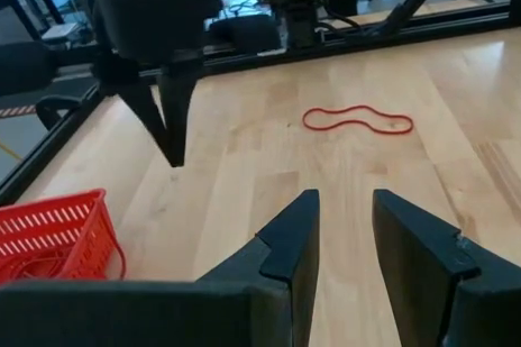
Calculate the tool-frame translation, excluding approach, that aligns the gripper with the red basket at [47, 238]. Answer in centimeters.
26.8 left and 14.5 down
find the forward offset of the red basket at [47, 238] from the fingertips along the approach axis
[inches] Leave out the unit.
7.9
